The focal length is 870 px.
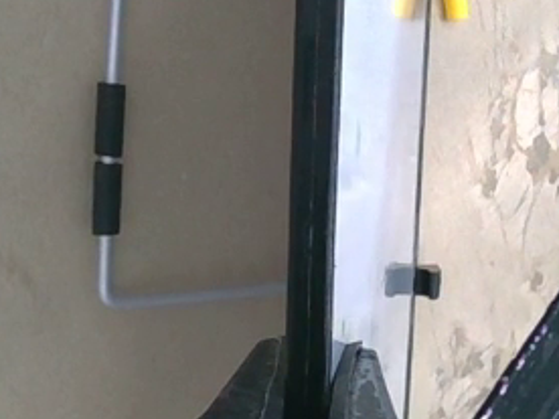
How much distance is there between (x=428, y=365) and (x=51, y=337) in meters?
0.214

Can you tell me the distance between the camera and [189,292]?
35.8 cm

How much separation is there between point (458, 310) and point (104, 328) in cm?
21.0

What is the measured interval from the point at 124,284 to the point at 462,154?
7.85 inches

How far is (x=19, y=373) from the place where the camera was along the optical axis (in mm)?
320

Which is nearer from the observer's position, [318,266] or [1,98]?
[318,266]

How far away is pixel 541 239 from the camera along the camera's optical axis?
50.7cm

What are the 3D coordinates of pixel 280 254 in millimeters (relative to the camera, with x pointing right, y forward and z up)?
(1, 384, -20)

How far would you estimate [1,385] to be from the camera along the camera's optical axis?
0.316 meters

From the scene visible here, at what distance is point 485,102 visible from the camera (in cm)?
45.6

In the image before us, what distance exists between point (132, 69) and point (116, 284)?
0.266ft

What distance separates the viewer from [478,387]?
490 mm

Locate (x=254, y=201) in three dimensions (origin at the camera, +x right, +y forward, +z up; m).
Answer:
(-0.010, 0.372, 0.003)

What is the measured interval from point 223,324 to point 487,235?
0.176m

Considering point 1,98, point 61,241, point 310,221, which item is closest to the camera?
point 310,221

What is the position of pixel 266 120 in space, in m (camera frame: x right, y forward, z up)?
(-0.005, 0.370, 0.037)

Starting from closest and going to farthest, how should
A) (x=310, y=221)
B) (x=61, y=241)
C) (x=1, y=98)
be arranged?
(x=310, y=221), (x=1, y=98), (x=61, y=241)

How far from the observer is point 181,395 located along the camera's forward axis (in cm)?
36.4

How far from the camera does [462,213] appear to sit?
0.458 m

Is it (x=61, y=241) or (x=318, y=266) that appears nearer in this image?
(x=318, y=266)

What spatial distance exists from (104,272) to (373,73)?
22.3 centimetres

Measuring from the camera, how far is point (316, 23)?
10.7 centimetres
